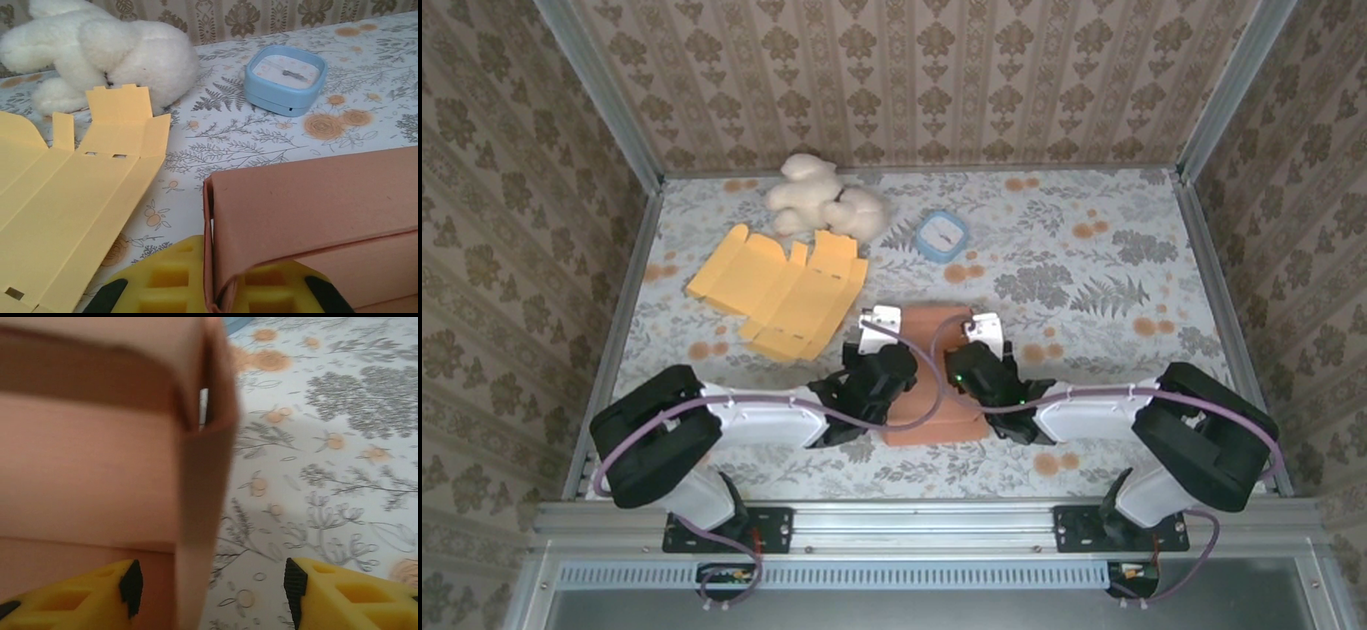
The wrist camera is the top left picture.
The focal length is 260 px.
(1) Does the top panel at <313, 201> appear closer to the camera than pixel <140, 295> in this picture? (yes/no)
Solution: No
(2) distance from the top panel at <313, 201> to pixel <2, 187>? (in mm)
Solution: 334 mm
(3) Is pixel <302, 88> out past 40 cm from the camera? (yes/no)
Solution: No
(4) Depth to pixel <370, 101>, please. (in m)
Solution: 0.310 m
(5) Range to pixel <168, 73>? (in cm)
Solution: 28.7 cm
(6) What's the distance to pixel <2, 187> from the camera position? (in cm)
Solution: 28.3 cm
